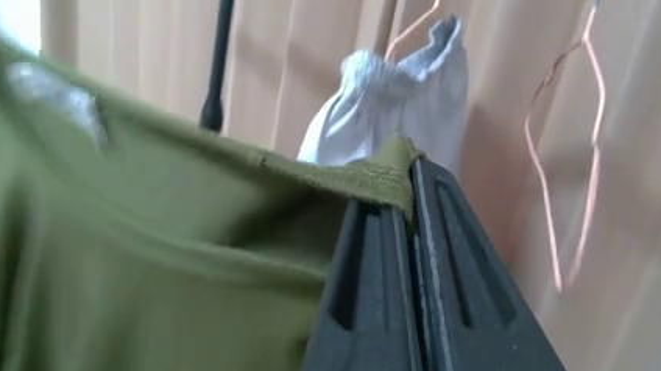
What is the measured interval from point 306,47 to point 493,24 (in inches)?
11.54

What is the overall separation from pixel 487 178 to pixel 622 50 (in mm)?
228

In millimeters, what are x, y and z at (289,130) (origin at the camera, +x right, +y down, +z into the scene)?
(-66, -91, 852)

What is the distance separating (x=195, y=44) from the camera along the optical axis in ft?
3.044

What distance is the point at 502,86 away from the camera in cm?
63.8

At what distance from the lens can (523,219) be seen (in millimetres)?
670

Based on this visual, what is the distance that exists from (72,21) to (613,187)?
3.702 ft

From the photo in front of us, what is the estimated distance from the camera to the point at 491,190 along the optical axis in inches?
27.05

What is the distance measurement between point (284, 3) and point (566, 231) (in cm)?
52.8

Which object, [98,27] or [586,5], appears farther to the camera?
[98,27]

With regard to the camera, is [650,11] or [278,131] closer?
[650,11]

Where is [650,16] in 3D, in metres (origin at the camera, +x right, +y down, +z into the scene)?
(0.348, -0.184, 0.525)

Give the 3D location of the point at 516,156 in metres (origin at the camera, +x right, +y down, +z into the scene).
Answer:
(0.247, -0.038, 0.653)

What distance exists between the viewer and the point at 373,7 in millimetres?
709

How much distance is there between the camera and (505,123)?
2.131 ft

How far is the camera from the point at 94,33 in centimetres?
111.6

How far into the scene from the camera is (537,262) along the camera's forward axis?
67.3cm

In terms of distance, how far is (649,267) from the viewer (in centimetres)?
59.0

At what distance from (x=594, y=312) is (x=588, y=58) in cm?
32.8

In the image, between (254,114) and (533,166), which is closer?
(533,166)

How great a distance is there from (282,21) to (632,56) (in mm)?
493
